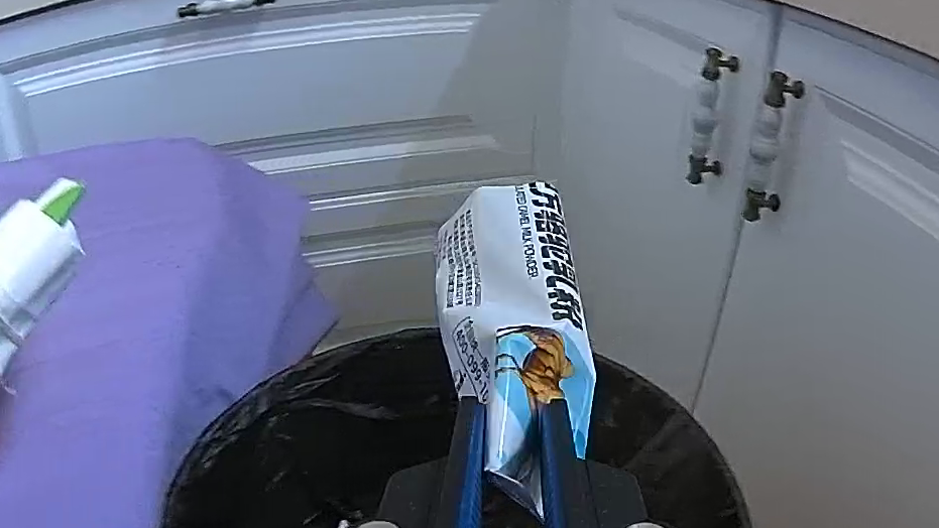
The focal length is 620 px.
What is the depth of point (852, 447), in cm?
39.3
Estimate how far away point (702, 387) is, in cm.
59.0
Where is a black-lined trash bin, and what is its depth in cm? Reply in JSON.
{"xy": [304, 453], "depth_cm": 33.8}
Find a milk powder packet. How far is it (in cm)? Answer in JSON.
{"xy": [511, 317], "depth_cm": 13.8}
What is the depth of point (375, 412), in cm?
36.1
